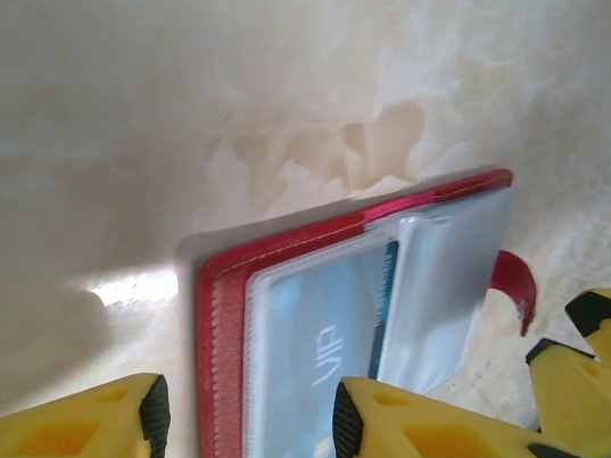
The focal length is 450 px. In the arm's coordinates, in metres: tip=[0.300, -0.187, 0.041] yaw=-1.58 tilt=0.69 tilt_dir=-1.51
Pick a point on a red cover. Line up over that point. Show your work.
Red cover: pixel (225, 274)
Spot straight below the gripper: (182, 334)
Error right in the image ≈ 0.010 m
Error up in the image ≈ 0.017 m
Image right, in the arm's axes = (cos(yaw), sin(yaw)) = (cos(-1.58), sin(-1.58)) = (-0.009, -1.000)
Image up, in the arm's axes = (-sin(yaw), cos(yaw)) = (1.000, -0.009)
Move = error right × image right + error up × image up = 0.010 × (-0.009, -1.000) + 0.017 × (1.000, -0.009) = (0.017, -0.010) m
New position = tip + move = (0.300, -0.187) + (0.017, -0.010) = (0.317, -0.197) m
Distance to move = √(0.017² + (-0.010)²) = 0.01972 m
Lined up before the move (within 0.02 m)? 0.01972 < 0.02, so yes
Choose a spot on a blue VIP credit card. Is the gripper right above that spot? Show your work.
Blue VIP credit card: pixel (319, 306)
Spot straight below the gripper: (182, 334)
Error right in the image ≈ 0.039 m
Error up in the image ≈ -0.002 m
Image right, in the arm's axes = (cos(yaw), sin(yaw)) = (cos(-1.58), sin(-1.58)) = (-0.009, -1.000)
Image up, in the arm's axes = (-sin(yaw), cos(yaw)) = (1.000, -0.009)
Move = error right × image right + error up × image up = 0.039 × (-0.009, -1.000) + (-0.002) × (1.000, -0.009) = (-0.002, -0.039) m
New position = tip + move = (0.300, -0.187) + (-0.002, -0.039) = (0.298, -0.226) m
Distance to move = √((-0.002)² + (-0.039)²) = 0.039 m
Lined up (within 0.02 m)? 0.039 ≥ 0.02, so no
